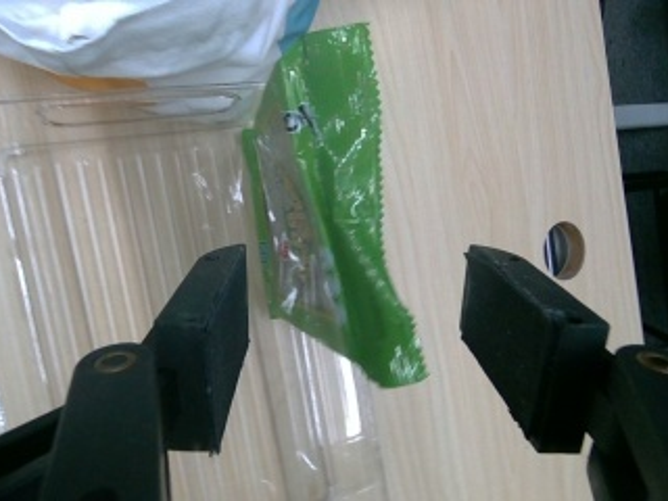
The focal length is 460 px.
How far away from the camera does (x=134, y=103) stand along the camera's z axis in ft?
0.81

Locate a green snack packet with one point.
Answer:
(324, 209)

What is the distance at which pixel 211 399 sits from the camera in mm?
72

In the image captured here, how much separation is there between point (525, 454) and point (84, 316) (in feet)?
1.13

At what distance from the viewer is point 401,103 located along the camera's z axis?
32.3cm

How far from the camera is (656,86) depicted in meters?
1.31

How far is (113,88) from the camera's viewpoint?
23.2cm

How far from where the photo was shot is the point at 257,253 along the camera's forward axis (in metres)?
0.28

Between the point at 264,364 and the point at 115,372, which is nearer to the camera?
the point at 115,372

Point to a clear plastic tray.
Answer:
(63, 259)

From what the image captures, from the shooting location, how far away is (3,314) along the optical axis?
0.23 metres

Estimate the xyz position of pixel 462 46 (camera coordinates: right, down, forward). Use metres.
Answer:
(0.096, -0.153, 0.343)

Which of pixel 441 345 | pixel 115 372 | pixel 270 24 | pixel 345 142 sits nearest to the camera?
pixel 115 372

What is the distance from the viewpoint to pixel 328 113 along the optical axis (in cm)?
14.6

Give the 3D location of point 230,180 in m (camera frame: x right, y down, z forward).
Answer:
(-0.063, -0.043, 0.276)

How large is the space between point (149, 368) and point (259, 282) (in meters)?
0.22

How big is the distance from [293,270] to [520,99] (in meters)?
0.27

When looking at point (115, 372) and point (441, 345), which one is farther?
point (441, 345)

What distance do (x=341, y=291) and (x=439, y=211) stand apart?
8.00 inches
